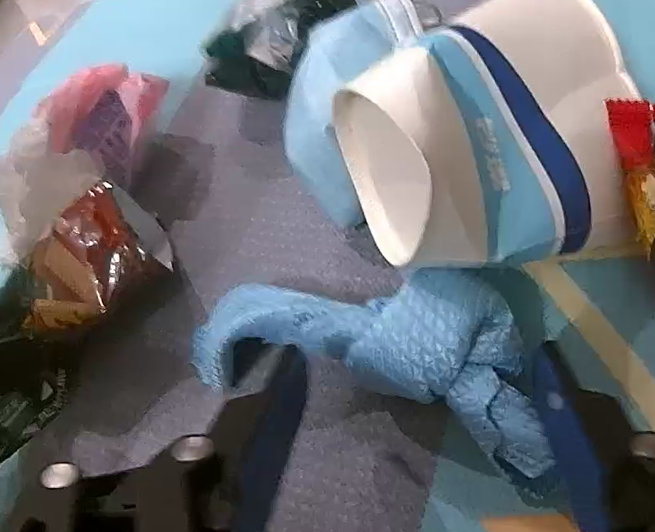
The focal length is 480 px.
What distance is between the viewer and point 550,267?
5.74 inches

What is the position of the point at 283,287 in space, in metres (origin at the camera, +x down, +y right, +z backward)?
(0.008, -0.016, -0.176)

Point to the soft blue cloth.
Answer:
(424, 342)

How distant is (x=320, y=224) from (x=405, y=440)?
0.280 feet

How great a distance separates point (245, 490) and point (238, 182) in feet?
0.497

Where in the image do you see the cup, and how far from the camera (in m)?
(471, 146), 0.104 m

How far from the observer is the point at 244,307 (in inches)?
6.23

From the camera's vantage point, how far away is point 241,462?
0.263 feet

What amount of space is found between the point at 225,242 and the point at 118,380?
0.072 meters

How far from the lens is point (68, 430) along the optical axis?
178 millimetres

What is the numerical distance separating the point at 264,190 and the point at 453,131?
0.111 metres

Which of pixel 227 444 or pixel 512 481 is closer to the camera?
pixel 227 444

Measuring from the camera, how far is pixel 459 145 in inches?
4.07

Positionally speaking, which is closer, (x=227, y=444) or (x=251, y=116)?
(x=227, y=444)

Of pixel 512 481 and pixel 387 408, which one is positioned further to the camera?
pixel 387 408

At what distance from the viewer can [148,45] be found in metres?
0.301

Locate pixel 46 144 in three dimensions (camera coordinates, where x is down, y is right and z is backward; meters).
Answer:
(-0.046, -0.119, -0.172)

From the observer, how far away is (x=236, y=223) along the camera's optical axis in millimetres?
196

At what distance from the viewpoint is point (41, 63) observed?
1.223 ft
